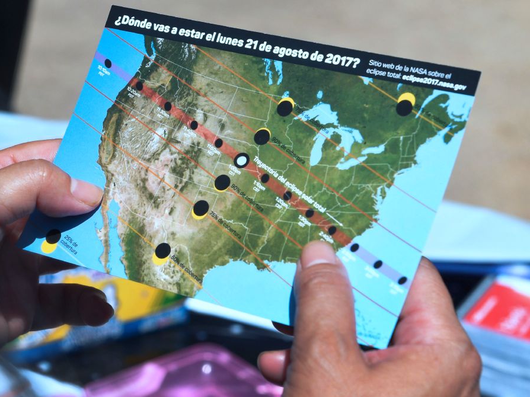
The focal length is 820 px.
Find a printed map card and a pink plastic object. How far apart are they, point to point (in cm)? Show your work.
Printed map card: at (255, 163), depth ≈ 34.2 cm
Pink plastic object: at (186, 378), depth ≈ 49.3 cm
Difference in the image plane ≈ 12.6 cm
Depth difference = 49.3 - 34.2 = 15.1 cm
Total distance = √(difference in the image plane² + depth difference²) = √(12.6² + 15.1²) = 19.7 cm
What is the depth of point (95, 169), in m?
0.352
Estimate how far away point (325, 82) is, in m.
0.339
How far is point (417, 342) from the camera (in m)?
0.331
